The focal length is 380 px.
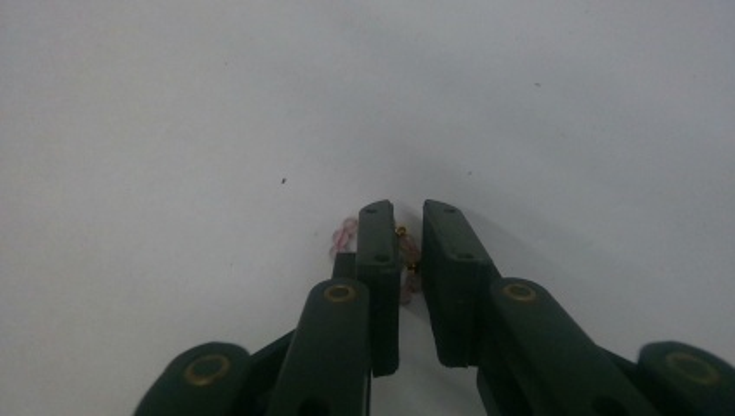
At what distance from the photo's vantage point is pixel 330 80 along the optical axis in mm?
122

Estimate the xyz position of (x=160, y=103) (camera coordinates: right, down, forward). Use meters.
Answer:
(-0.066, -0.034, 0.120)

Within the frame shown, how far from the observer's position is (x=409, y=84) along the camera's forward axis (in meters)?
0.12

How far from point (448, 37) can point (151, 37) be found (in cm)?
9.8

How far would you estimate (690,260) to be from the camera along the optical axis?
11.5 centimetres

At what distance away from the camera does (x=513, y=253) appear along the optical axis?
11.5 centimetres

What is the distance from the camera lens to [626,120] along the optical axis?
4.77 inches

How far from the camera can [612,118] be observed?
12.1cm

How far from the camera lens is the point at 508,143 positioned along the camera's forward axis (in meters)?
0.12

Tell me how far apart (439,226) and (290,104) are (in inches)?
2.62

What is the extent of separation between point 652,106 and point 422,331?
10.5 cm

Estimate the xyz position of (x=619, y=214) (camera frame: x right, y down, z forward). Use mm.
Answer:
(79, 2, 117)

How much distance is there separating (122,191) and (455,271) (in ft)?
0.34

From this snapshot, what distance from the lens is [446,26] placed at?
125 mm
